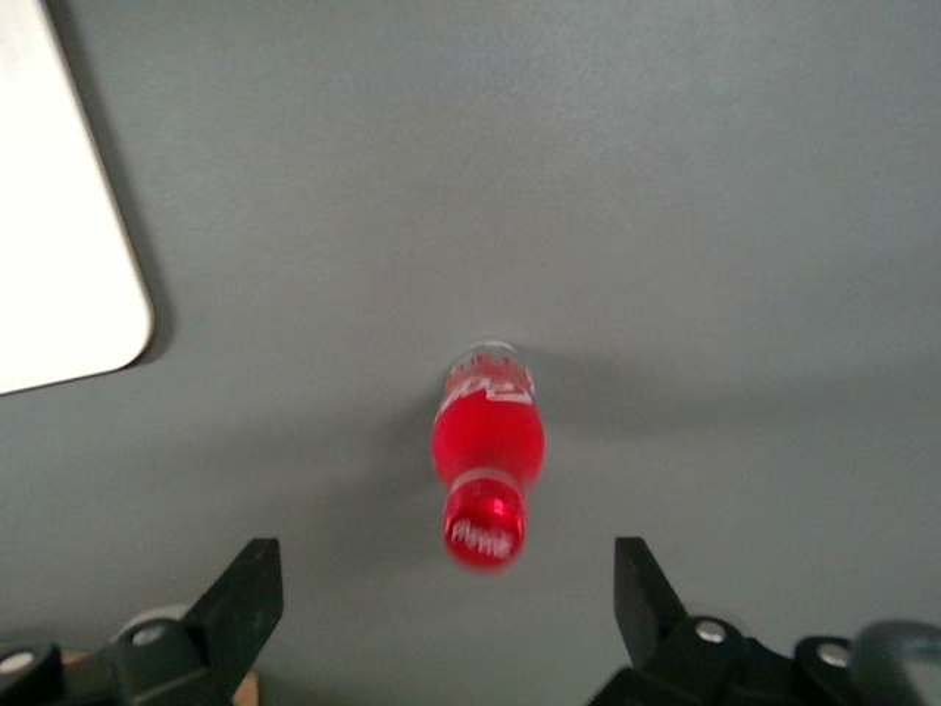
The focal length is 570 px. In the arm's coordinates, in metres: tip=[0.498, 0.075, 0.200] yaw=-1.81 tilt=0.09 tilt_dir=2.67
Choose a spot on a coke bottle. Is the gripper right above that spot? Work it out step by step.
Coke bottle: pixel (488, 441)
Where the gripper would land: (447, 513)
Gap right in the image ≈ 0.013 m
Gap up in the image ≈ 0.007 m
Image right, in the arm's axes = (cos(yaw), sin(yaw)) = (cos(-1.81), sin(-1.81)) = (-0.237, -0.972)
Image up, in the arm's axes = (-sin(yaw), cos(yaw)) = (0.972, -0.237)
Move = gap right · image right + gap up · image up = 0.013 · (-0.237, -0.972) + 0.007 · (0.972, -0.237) = (0.004, -0.014) m
Goal = tip + move = (0.498, 0.075) + (0.004, -0.014) = (0.502, 0.061) m
Length of the move = √(0.004² + (-0.014)²) = 0.015 m
Lined up (within 0.02 m)? 0.015 < 0.02, so yes
